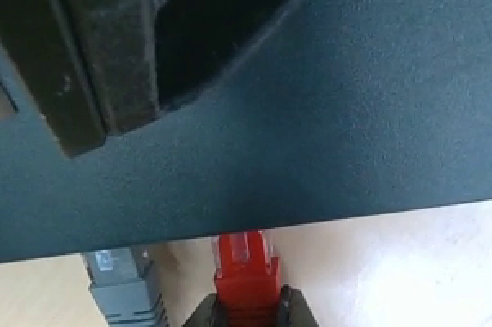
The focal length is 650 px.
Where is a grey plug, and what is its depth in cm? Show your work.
Position in the image: (125, 295)
Endpoints: (100, 311), (161, 293)
Span in the image = sqrt((161 - 100)^2 + (311 - 293)^2) = 64 px
Actual span: about 1.3 cm
Depth = focal length * actual span / span in the image = 650 * 1.3 / 64 = 13.2 cm
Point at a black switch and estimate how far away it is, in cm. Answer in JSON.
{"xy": [406, 72], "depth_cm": 10.5}
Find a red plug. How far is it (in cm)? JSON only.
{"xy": [250, 295], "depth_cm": 13.5}
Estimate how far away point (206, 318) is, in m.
0.124
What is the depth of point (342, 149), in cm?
11.2
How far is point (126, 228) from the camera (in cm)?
12.0
